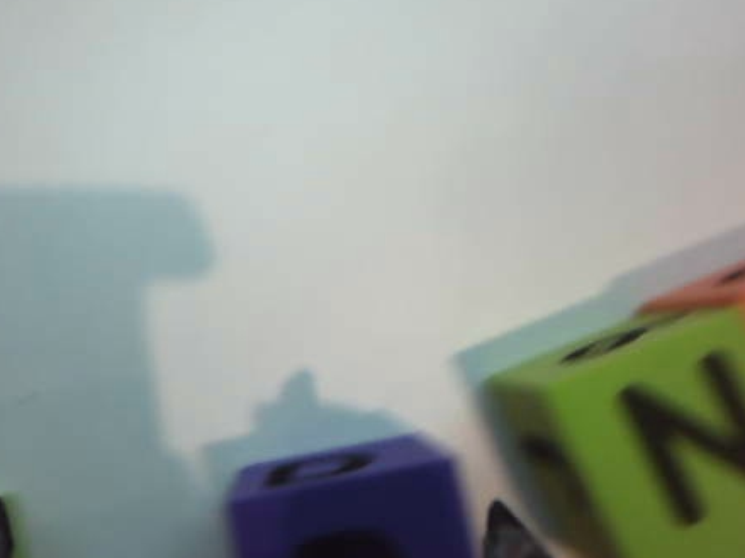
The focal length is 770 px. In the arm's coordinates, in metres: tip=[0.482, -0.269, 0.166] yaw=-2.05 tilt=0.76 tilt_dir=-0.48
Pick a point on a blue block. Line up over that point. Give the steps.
Blue block: pixel (350, 533)
Going straight down, the gripper lands at: (271, 484)
Offset right in the image ≈ 0.017 m
Offset up in the image ≈ -0.009 m
Image right, in the arm's axes = (cos(yaw), sin(yaw)) = (cos(-2.05), sin(-2.05)) = (-0.461, -0.887)
Image up, in the arm's axes = (-sin(yaw), cos(yaw)) = (0.887, -0.461)
Move = offset right × image right + offset up × image up = 0.017 × (-0.461, -0.887) + (-0.009) × (0.887, -0.461) = (-0.016, -0.011) m
New position = tip + move = (0.482, -0.269) + (-0.016, -0.011) = (0.466, -0.280) m
Distance to move = √((-0.016)² + (-0.011)²) = 0.019 m
Already lined up (within 0.02 m)? 0.019 < 0.02, so yes
